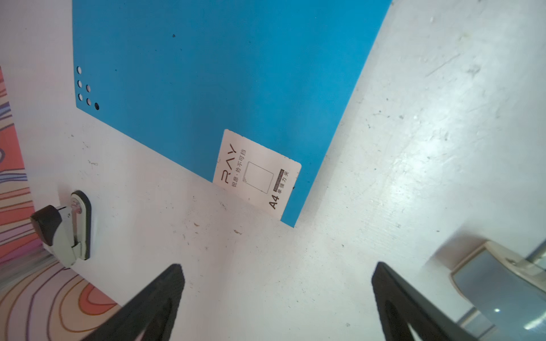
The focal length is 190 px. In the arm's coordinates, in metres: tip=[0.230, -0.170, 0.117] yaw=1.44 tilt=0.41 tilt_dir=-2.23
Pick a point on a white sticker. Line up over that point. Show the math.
White sticker: at (256, 171)
Going straight down, the gripper lands at: (307, 201)
Gap right in the picture ≈ -0.049 m
Gap up in the picture ≈ 0.023 m
Picture right, in the arm's axes = (cos(yaw), sin(yaw)) = (cos(1.44), sin(1.44)) = (0.130, 0.991)
Picture up, in the arm's axes = (-sin(yaw), cos(yaw)) = (-0.991, 0.130)
Move = gap right × picture right + gap up × picture up = -0.049 × (0.130, 0.991) + 0.023 × (-0.991, 0.130) = (-0.029, -0.046) m
Target = tip + move = (0.230, -0.170) + (-0.029, -0.046) = (0.201, -0.216) m
Length of the move = √((-0.029)² + (-0.046)²) = 0.054 m
Lined up already (within 0.02 m)? 0.054 ≥ 0.02, so no
